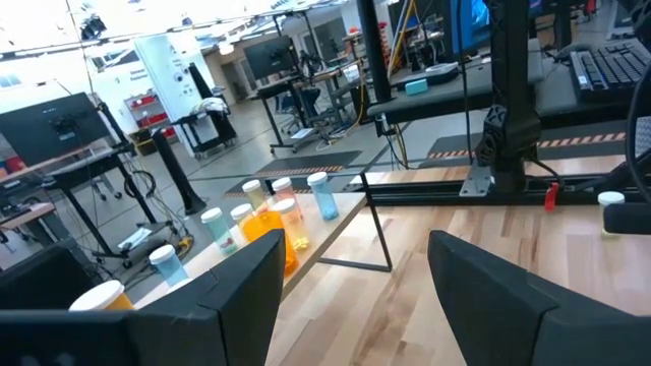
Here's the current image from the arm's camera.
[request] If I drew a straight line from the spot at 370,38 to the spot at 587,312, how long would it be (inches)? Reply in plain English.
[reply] Going straight from the spot at 370,38 to the spot at 587,312 covers 38.8 in.
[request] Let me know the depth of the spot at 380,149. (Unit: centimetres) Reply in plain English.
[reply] The z-distance from the camera to the spot at 380,149 is 345.9 cm.
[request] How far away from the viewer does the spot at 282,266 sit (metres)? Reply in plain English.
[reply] In camera coordinates, the spot at 282,266 has a depth of 0.099 m.
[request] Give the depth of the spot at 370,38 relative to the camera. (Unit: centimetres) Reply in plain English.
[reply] The distance from the camera to the spot at 370,38 is 93.4 cm.
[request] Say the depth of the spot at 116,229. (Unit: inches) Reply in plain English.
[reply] Looking through the camera, the spot at 116,229 is about 134.6 in away.
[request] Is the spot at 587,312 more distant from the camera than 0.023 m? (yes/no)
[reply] yes
